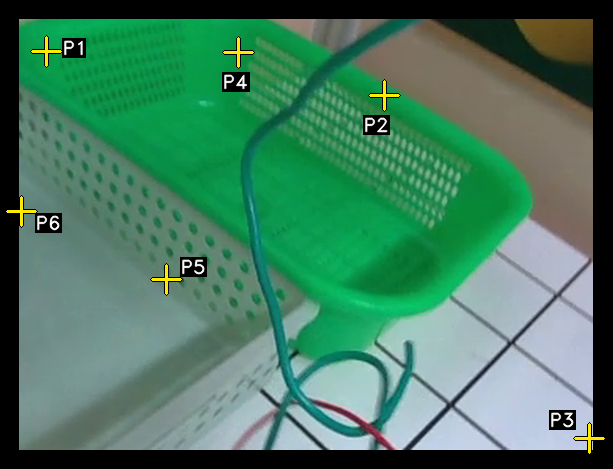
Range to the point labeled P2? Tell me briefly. Around 560 millimeters.
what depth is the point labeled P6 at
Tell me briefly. Depth: 465 millimeters.
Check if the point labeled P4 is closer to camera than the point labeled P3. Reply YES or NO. NO
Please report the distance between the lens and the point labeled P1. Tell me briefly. 497 millimeters, roughly.
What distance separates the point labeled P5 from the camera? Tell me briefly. Roughly 432 millimeters.
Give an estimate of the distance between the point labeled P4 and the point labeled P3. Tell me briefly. Roughly 465 millimeters.
